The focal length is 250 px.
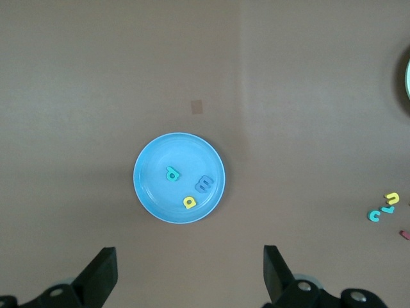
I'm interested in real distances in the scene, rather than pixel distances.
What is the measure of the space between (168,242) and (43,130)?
0.380 meters

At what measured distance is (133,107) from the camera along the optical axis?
543 mm

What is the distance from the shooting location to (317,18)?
1.679 ft

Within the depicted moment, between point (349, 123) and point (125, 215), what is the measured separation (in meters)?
0.538

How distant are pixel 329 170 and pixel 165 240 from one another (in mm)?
400

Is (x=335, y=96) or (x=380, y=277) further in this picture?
(x=380, y=277)

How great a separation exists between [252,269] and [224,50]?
1.608 ft

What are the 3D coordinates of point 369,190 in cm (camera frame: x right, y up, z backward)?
(35.9, -7.5, -54.4)

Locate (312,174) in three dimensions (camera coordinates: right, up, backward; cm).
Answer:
(23.2, -4.0, -54.5)

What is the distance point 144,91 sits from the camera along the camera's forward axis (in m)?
0.538

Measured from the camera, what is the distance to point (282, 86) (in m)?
0.528

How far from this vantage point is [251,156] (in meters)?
0.545

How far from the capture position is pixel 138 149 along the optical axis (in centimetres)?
55.2

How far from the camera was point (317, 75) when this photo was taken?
523 mm

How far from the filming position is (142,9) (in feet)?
1.709

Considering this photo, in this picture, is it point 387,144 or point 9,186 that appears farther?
point 9,186

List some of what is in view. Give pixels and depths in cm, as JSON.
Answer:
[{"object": "blue plate", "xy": [154, 193], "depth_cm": 55.3}]
